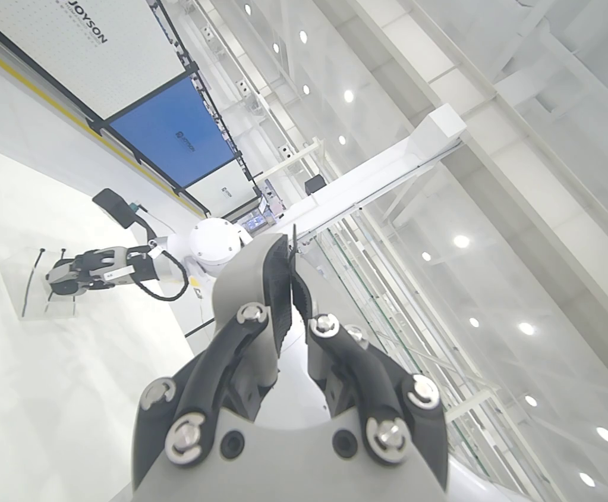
[request] distance from the stand at column 31, row 303 to point column 553, row 439, in m? Roughly is fine. Digits only.
[reply] 5.9
[request] What is the depth value of the stand at column 31, row 303, in m? Roughly is fine. Digits only.
[reply] 0.3
[request] How far into the scene is point column 530, row 360, counting from the camera, in m? Roughly is fine. Digits only.
[reply] 3.8
[request] How far would I have to move to get from point column 540, row 138 to point column 338, row 126 in a straight line, in m? Roughly is fine. Digits only.
[reply] 3.0
[request] Please compute the straight-line distance between point column 31, row 330 and point column 530, row 360. Give it in m. Roughly is fine. Digits only.
[reply] 5.0
[request] Could you tell me how far apart point column 505, row 49 and point column 413, row 9 really are, in m? Roughly is fine. Digits only.
[reply] 1.2
